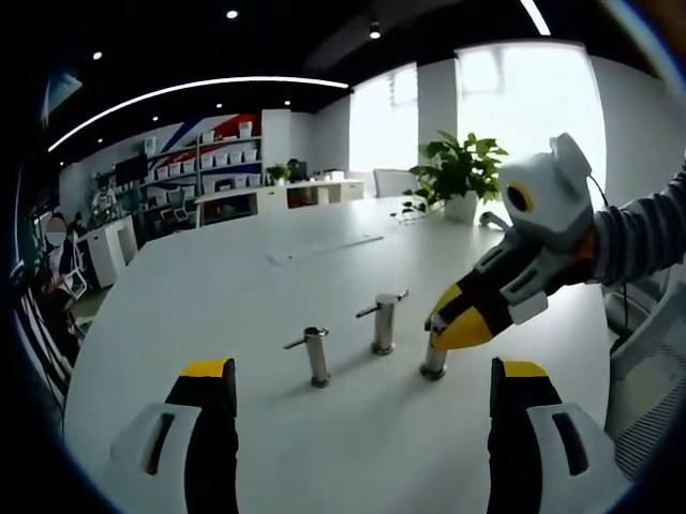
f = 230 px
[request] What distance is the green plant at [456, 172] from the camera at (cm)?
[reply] 73.4
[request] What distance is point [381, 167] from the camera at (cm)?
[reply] 367.5
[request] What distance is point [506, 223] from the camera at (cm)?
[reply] 72.5
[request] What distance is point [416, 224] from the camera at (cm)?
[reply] 76.0
